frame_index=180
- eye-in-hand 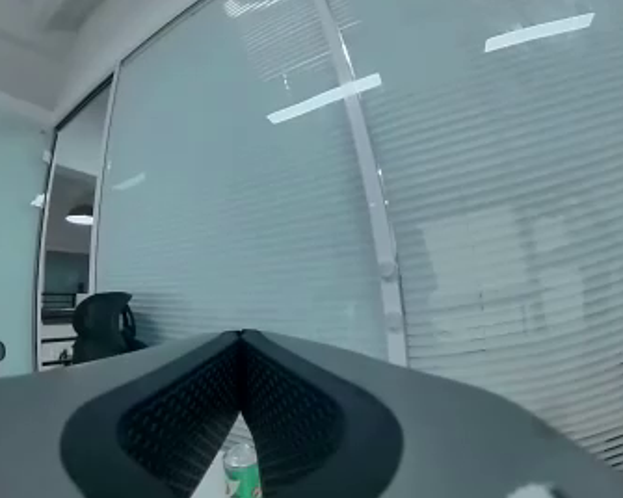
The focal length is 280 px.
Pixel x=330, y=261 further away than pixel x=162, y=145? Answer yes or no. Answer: no
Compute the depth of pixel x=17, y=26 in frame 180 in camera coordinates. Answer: Approximately 40.9 in.
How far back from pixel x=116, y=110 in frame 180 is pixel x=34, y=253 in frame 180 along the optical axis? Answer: Depth difference is 11.6 in.
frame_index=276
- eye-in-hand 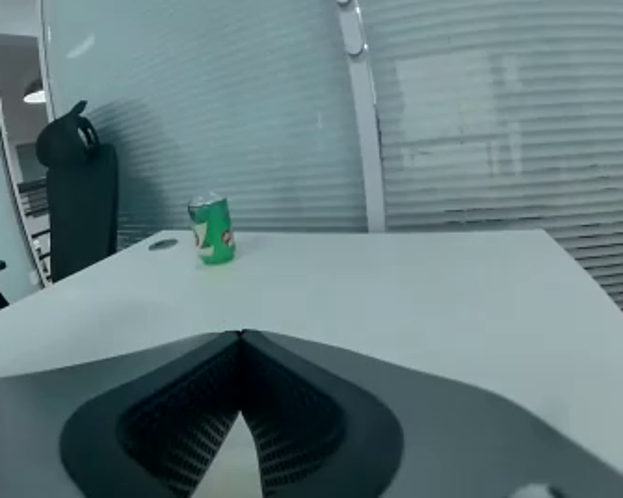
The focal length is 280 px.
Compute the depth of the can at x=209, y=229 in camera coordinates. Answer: Its depth is about 16.4 in.
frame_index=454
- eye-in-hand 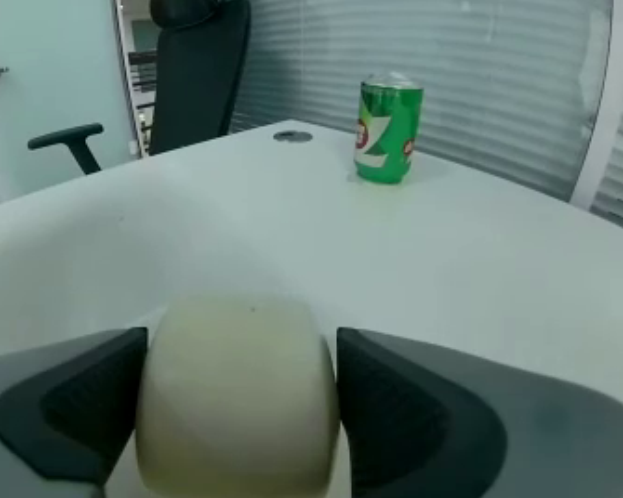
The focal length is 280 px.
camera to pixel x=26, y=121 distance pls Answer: I'd estimate 37.8 in.
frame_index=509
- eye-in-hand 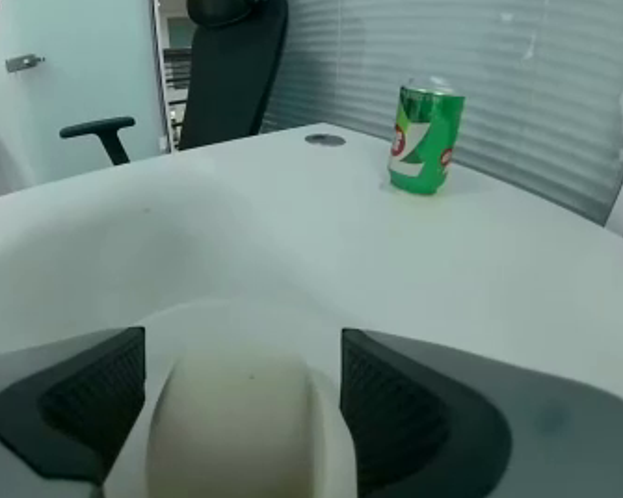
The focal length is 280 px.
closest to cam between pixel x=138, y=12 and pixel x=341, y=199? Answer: The closer one is pixel x=341, y=199.
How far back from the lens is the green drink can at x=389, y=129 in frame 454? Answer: Looks like 10.7 in.
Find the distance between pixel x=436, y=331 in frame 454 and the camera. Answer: Roughly 6.8 in from the viewpoint.
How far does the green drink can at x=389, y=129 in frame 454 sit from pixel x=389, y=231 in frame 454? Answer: It's about 4.2 in.
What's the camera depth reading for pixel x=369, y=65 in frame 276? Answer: Roughly 17.2 in.
